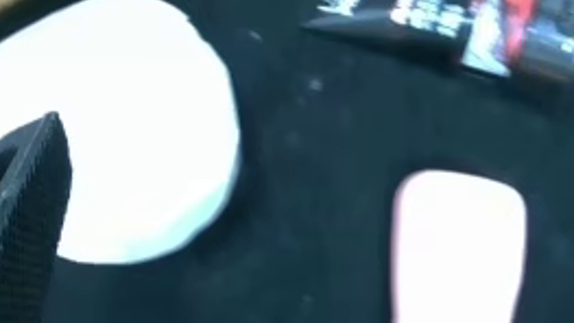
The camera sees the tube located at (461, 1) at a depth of thirty-two centimetres.
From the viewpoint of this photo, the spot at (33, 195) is ten centimetres away.
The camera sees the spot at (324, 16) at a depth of thirty-three centimetres.
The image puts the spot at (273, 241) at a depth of thirty centimetres.
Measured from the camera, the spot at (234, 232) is thirty centimetres away.
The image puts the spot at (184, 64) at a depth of twenty-eight centimetres.
